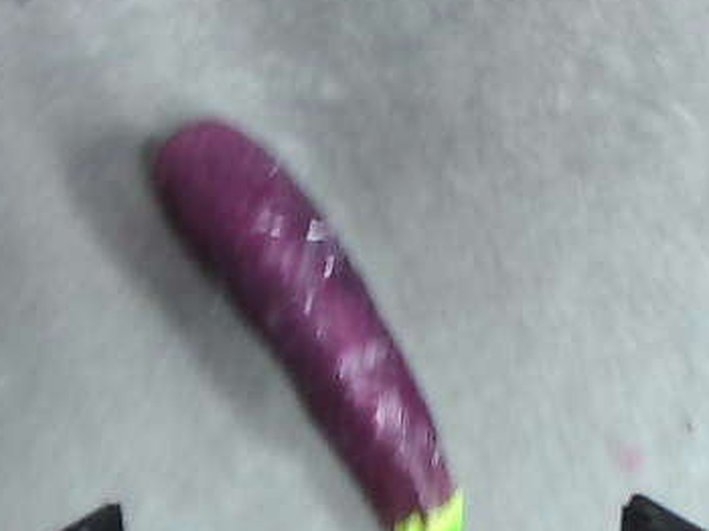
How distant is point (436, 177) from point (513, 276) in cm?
5.0

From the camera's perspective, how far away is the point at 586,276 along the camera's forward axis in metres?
0.388

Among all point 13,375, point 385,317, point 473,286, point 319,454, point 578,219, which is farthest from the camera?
point 578,219

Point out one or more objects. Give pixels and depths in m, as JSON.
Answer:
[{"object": "eggplant", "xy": [304, 345], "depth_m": 0.282}]

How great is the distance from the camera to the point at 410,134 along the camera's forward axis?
1.220 feet

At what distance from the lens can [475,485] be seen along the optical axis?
32.9cm

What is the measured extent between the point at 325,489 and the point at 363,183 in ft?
0.388

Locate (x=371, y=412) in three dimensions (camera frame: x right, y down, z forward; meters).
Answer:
(0.005, 0.046, 0.282)

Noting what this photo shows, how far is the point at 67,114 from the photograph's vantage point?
311 millimetres

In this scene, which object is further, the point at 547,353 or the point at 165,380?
the point at 547,353

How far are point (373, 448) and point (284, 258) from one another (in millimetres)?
65

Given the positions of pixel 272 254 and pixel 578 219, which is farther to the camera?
pixel 578 219

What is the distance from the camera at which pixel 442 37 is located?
399 mm

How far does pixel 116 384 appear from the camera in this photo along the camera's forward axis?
0.285 metres

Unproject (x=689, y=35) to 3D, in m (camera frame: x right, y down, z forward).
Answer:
(0.170, -0.116, 0.477)

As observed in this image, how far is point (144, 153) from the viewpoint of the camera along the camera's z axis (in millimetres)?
319

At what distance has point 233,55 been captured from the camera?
349mm

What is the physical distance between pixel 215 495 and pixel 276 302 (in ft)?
0.210
